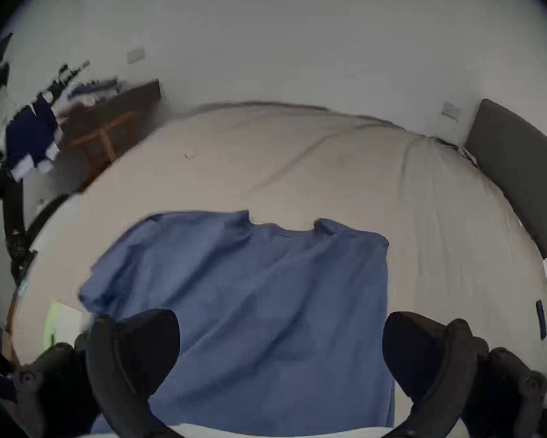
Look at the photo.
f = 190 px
Prompt: I'm trying to tell which is farther from the camera, the surface at column 361, row 288 or the surface at column 265, row 138. Tell me briefly.
Response: The surface at column 265, row 138 is farther.

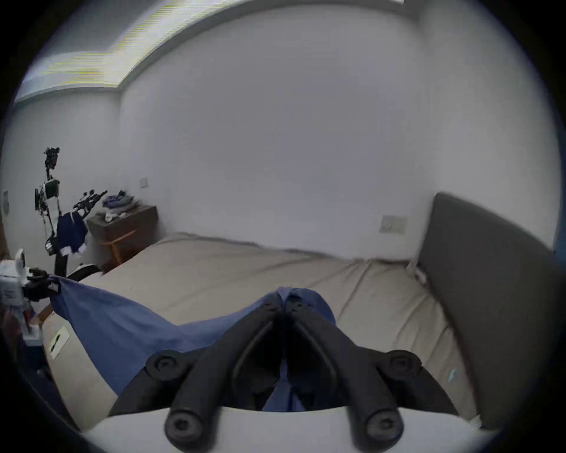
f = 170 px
Prompt: I'm trying to tell which is farther from the camera, the surface at column 279, row 208 or the surface at column 154, row 229. Tell me briefly.
Response: The surface at column 154, row 229 is farther.

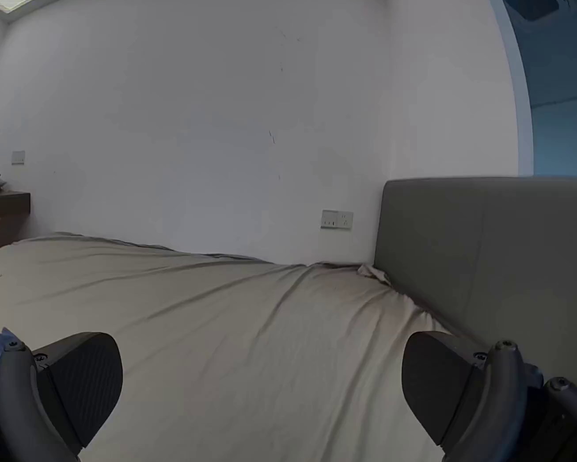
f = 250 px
Prompt: I'm trying to tell which is farther from the camera, the surface at column 103, row 325 or the surface at column 59, row 94. Tell me briefly.
Response: The surface at column 59, row 94 is farther.

